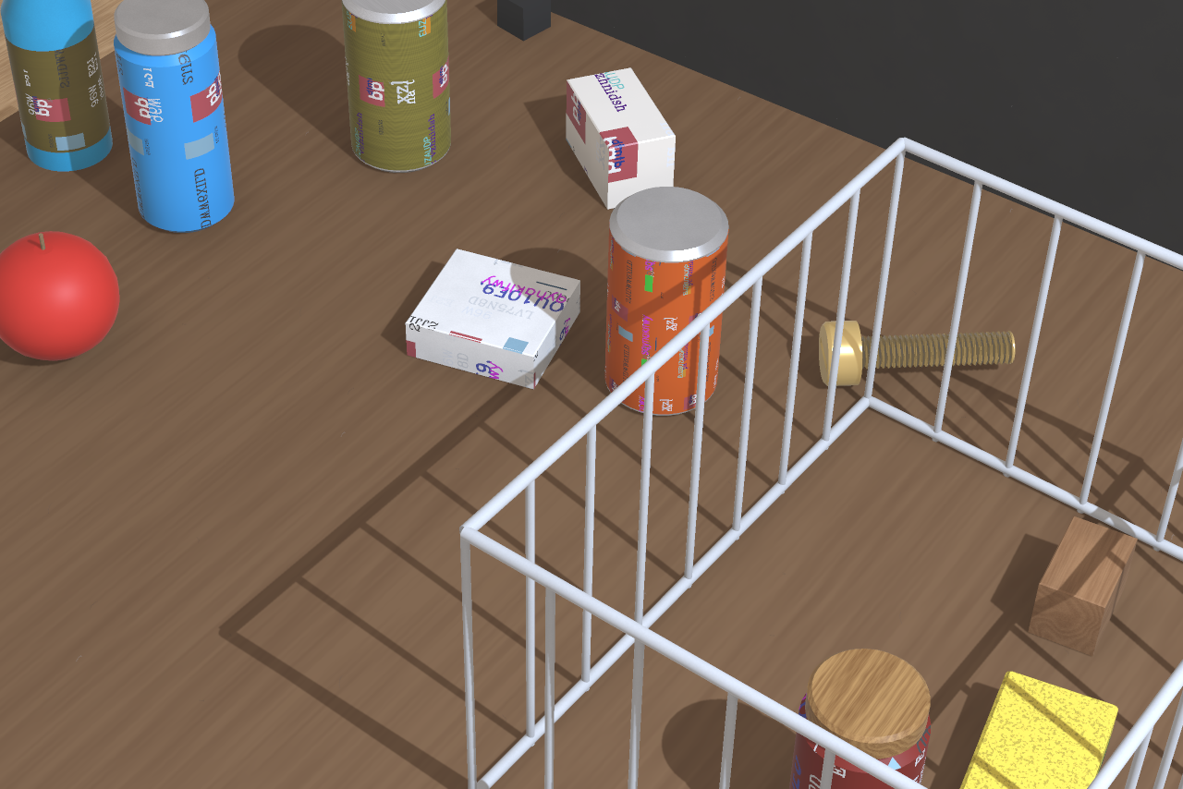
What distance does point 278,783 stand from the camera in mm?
1087

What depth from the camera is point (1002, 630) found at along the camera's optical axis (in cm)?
116.9

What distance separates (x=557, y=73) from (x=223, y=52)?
0.235 meters

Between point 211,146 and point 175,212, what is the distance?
0.168ft

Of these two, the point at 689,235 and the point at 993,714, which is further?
the point at 689,235

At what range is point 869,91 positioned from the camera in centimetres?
181.0

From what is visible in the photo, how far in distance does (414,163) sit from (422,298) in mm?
159

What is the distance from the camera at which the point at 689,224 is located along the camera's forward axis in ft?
4.008

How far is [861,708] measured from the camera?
3.243 feet

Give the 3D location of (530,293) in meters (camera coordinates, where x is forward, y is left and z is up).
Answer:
(1.325, 0.036, 0.060)

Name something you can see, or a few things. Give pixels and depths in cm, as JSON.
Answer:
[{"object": "jar", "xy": [864, 717], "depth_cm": 98.5}, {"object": "box", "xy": [493, 318], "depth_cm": 130.7}]

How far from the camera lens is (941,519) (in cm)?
122.8

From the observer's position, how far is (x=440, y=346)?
4.285 ft

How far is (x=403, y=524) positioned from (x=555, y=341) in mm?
165

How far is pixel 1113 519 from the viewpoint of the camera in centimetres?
122.1

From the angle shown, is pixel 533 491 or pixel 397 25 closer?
pixel 533 491

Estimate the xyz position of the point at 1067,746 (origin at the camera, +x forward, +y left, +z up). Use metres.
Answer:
(1.078, -0.231, -0.170)

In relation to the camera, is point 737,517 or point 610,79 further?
point 610,79
